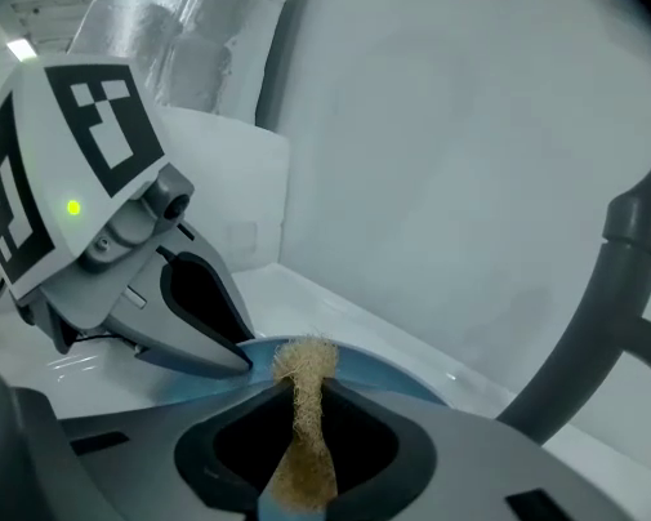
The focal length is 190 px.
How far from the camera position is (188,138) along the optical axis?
0.695 feet

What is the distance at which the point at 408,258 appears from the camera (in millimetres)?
236

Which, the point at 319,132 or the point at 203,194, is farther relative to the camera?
the point at 319,132

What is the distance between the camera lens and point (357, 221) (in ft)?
0.90

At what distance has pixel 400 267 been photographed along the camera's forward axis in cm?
24.2

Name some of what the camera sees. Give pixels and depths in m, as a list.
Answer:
- plate [384, 366]: 0.109 m

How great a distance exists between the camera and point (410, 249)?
23.3 cm

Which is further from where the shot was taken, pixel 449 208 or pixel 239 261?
pixel 239 261

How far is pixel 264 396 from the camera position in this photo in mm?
72

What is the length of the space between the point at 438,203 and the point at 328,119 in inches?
8.42

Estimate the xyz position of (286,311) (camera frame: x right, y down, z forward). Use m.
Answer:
(-0.046, 0.061, 0.223)

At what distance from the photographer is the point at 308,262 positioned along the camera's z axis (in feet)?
1.10

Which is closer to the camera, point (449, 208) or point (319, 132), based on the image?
point (449, 208)

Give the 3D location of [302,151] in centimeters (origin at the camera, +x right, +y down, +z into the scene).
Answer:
(-3.7, -19.0, 31.8)

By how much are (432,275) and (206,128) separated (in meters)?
0.36

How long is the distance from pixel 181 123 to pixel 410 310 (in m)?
0.39

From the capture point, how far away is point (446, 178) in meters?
0.20

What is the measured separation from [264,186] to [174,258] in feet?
0.81
